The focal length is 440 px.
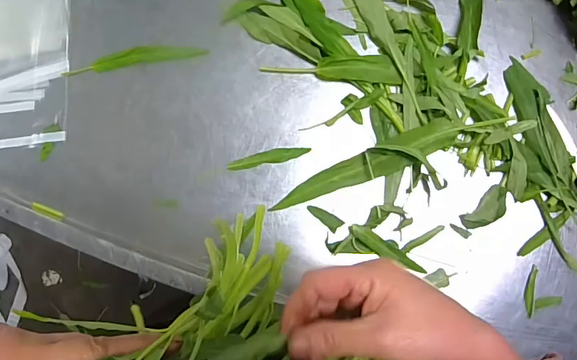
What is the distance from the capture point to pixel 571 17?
47.1 cm

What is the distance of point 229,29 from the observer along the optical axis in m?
0.486

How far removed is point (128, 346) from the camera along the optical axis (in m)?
0.181

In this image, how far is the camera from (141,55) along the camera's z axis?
0.489 metres

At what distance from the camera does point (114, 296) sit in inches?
45.68

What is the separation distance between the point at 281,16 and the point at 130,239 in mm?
308

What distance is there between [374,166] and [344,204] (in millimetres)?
52

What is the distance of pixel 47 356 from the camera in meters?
0.160

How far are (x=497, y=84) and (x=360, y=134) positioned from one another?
0.184 meters

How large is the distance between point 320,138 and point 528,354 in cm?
36.2

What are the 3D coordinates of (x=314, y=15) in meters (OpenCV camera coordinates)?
(0.035, -0.187, 0.478)

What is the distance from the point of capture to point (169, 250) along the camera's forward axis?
467mm

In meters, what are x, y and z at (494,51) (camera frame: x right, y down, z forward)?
(0.254, -0.150, 0.473)

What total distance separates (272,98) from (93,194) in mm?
234

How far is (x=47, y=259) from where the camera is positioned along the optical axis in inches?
46.82

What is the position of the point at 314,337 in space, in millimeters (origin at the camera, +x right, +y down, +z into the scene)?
(17, 89, 238)

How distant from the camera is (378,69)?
1.553 feet
